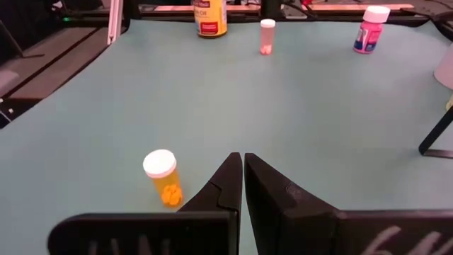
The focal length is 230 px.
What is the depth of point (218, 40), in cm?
52.5
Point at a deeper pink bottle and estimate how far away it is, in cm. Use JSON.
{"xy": [371, 28], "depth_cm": 42.8}
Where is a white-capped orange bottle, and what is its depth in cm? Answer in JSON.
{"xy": [163, 178], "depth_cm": 19.5}
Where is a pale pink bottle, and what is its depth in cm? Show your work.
Pixel: (267, 37)
Edges: (267, 19), (267, 54)
Span in pixels = 54 - 19 = 35 px
Physical span: about 6.5 cm
Depth = focal length * physical span / span in pixels = 230 * 6.5 / 35 = 42.7 cm
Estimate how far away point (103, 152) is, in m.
0.286
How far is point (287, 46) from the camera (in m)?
0.486
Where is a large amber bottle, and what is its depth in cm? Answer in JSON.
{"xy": [209, 17], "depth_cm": 50.8}
